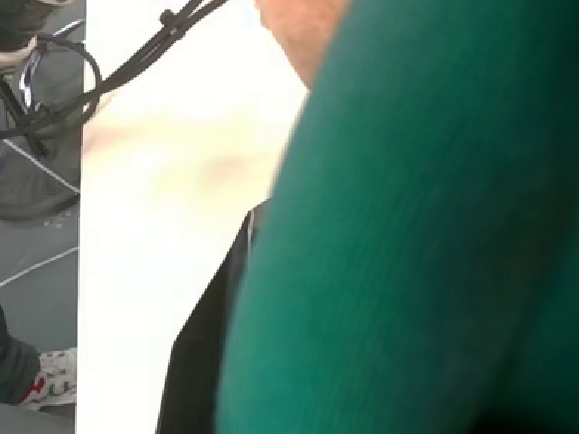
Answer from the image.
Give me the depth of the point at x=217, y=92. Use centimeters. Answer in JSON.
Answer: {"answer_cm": 37.1}
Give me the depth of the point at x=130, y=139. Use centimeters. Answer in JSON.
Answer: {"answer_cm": 35.6}
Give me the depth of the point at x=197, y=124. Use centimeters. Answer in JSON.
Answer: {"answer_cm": 35.3}
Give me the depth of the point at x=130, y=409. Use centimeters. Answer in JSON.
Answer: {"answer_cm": 23.7}
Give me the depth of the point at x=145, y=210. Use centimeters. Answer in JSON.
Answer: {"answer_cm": 30.7}
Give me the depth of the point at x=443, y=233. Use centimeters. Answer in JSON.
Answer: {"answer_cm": 5.7}
